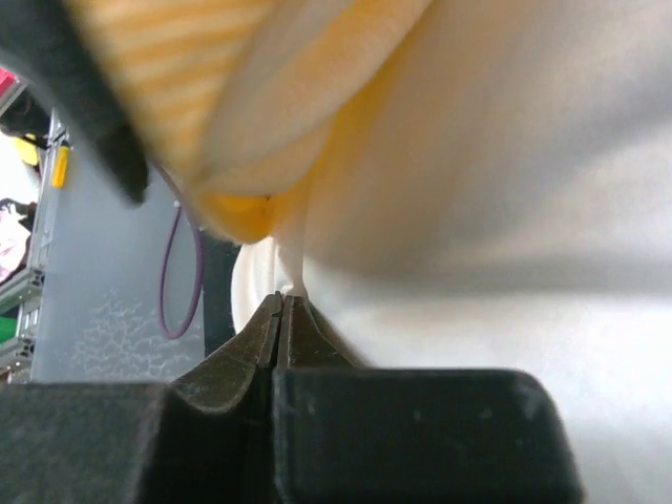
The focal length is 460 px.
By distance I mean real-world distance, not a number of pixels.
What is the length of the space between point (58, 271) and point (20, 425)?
0.81 metres

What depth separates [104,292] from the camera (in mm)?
611

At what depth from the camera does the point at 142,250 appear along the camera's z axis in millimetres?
591

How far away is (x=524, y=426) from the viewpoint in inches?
1.27

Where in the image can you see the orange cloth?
(197, 96)

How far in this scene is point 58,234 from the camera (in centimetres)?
75.2

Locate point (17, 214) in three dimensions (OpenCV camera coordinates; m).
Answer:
(-0.795, -0.093, 1.075)

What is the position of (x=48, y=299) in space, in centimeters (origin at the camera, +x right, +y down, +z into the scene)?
(-46.3, 7.7, 70.0)

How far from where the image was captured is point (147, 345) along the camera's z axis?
52.4cm

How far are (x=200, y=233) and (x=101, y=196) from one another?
0.28m

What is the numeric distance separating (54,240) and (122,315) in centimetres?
30.0

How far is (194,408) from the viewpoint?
4.1 cm

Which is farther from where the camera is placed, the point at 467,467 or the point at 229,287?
the point at 229,287

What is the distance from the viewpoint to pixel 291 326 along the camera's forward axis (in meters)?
0.11

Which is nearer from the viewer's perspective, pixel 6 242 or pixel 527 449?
pixel 527 449

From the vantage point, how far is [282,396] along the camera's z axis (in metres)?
0.03

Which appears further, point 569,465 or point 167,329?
point 167,329
